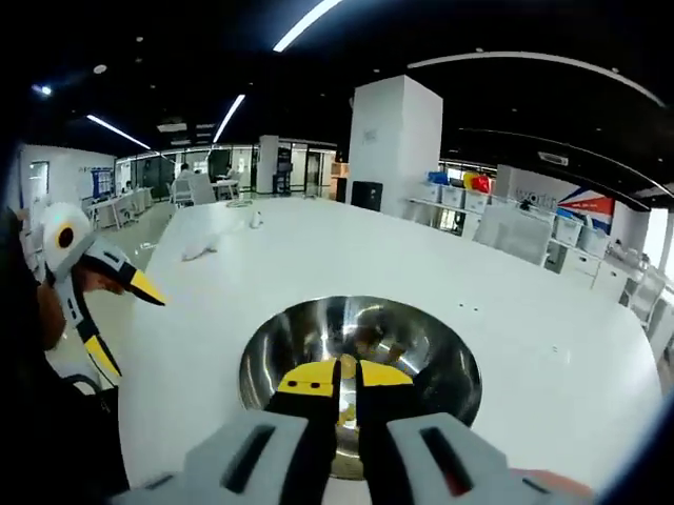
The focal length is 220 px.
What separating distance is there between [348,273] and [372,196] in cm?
237.0

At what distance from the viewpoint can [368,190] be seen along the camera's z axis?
8.984ft

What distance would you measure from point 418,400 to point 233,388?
230 millimetres

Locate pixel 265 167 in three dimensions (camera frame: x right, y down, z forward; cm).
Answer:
(-239.0, -249.7, 585.1)

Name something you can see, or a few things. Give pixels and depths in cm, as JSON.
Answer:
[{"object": "white pillar", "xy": [392, 142], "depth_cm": 259.1}, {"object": "bowl", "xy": [442, 348], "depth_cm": 18.9}]

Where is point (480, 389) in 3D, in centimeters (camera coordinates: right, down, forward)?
(10.3, 10.6, 12.4)

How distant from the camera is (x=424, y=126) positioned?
267.7cm

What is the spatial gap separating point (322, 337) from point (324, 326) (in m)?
0.012

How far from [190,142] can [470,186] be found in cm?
726.0

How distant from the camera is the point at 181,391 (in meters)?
0.166

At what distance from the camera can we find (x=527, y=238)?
97.2 cm

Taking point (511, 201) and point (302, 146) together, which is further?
point (302, 146)

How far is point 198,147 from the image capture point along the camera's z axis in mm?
5114

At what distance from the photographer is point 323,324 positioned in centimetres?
22.9

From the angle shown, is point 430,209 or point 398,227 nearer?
point 398,227

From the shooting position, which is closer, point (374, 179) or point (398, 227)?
point (398, 227)

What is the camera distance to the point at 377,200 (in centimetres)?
280.5

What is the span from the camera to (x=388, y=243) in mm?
768
